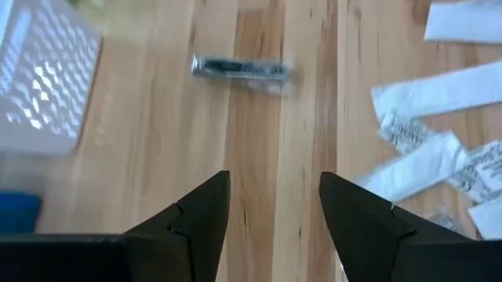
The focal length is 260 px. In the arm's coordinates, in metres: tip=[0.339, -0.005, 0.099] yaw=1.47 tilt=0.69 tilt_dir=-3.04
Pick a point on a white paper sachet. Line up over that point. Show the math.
White paper sachet: at (413, 171)
Spot straight below the gripper: (286, 205)
Error right in the image ~ 0.089 m
Error up in the image ~ 0.020 m
Image right, in the arm's axes = (cos(yaw), sin(yaw)) = (cos(1.47), sin(1.47)) = (0.101, 0.995)
Image up, in the arm's axes = (-sin(yaw), cos(yaw)) = (-0.995, 0.101)
Move = error right * image right + error up * image up = 0.089 * (0.101, 0.995) + 0.020 * (-0.995, 0.101) = (-0.011, 0.091) m
New position = tip + move = (0.339, -0.005) + (-0.011, 0.091) = (0.328, 0.086) m
Distance to move = sqrt((-0.011)**2 + 0.091**2) = 0.092 m
Lined up to begin with (within 0.02 m)? 0.092 >= 0.02, so no
